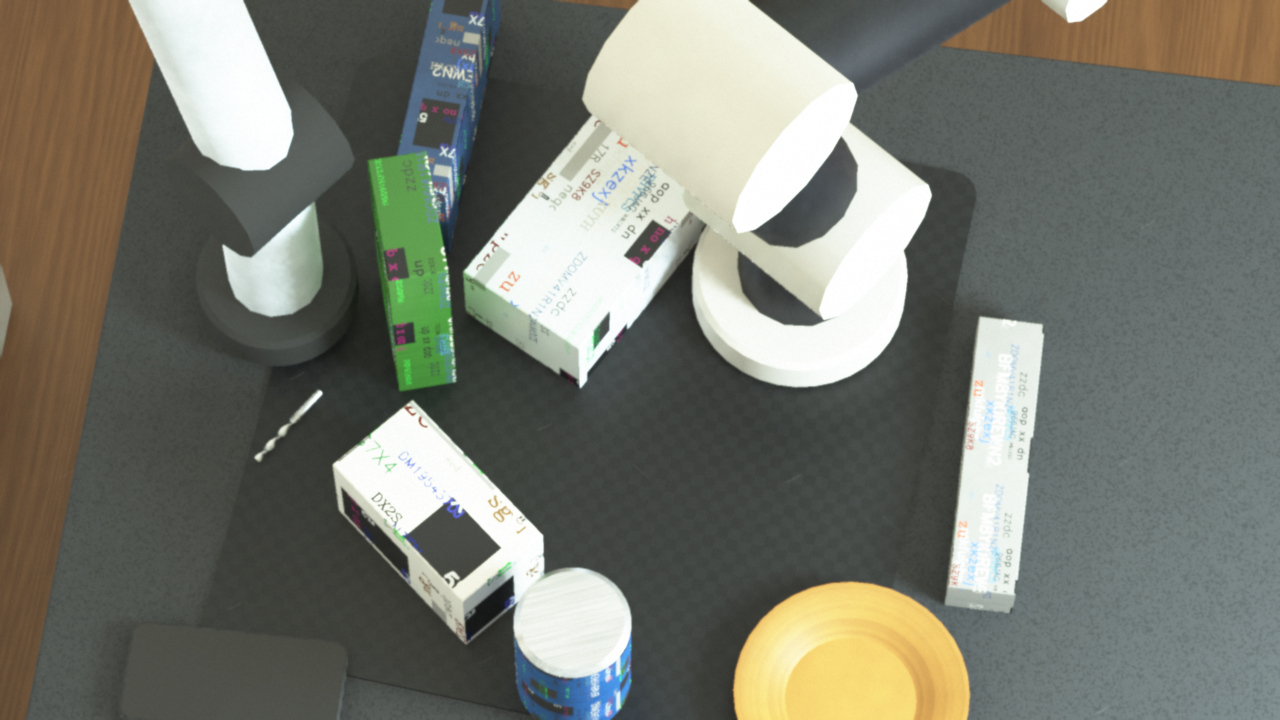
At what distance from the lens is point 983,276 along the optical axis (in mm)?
3132

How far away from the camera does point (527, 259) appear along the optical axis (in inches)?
120.50

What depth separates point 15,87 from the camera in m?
3.927

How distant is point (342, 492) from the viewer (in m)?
3.015

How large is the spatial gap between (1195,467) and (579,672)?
0.462 m

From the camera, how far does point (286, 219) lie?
115.03 inches

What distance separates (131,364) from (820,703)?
518mm

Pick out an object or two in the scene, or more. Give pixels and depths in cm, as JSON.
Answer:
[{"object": "box", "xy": [995, 465], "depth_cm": 303.8}]

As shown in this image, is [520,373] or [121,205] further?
[121,205]

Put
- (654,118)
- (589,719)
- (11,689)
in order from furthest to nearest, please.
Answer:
(11,689)
(589,719)
(654,118)

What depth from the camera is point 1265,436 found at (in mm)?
3085

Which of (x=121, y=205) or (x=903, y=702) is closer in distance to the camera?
(x=903, y=702)

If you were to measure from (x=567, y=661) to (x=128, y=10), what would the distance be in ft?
4.040

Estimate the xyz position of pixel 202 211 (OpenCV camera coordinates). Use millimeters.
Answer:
(-278, -94, 2941)

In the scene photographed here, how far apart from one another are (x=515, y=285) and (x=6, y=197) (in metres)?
0.949

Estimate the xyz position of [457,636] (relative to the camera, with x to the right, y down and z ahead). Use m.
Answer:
(-0.119, 0.181, 3.021)

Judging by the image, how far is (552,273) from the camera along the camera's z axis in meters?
3.057

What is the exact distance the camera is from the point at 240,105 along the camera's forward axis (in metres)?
2.849
